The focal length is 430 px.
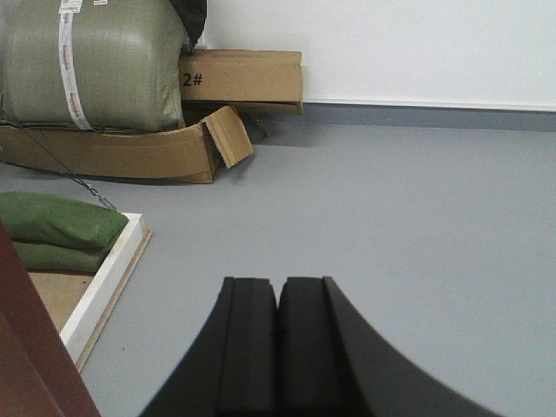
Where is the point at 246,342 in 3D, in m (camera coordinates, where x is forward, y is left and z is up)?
(0.102, 0.007, -0.035)

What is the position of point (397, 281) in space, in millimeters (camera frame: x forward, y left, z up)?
(1315, -365, -265)

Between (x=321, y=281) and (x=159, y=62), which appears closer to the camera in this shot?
(x=321, y=281)

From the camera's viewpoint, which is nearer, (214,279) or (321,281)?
(321,281)

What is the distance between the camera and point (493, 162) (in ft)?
6.004

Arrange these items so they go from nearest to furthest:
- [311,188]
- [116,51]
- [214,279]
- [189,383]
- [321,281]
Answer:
[189,383] < [321,281] < [214,279] < [116,51] < [311,188]

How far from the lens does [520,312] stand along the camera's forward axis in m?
1.217

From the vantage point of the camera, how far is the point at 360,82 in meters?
2.004

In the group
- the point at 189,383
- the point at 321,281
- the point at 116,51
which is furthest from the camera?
the point at 116,51

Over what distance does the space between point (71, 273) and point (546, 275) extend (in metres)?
1.454

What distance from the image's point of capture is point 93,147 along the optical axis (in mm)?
1640

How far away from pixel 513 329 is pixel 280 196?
2.875 ft

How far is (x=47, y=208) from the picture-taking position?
129.3cm

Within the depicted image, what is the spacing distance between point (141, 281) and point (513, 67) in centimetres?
174.8

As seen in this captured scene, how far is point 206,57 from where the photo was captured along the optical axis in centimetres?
182.0

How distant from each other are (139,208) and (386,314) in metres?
0.966

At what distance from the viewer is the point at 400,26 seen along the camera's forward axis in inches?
71.97

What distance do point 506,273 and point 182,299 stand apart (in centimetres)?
99.1

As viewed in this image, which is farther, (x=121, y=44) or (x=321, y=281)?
(x=121, y=44)

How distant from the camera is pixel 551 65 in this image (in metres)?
1.856

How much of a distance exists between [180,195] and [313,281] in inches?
63.30

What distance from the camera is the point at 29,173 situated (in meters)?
1.836

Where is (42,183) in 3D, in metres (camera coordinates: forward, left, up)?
(1.777, 0.961, 0.046)
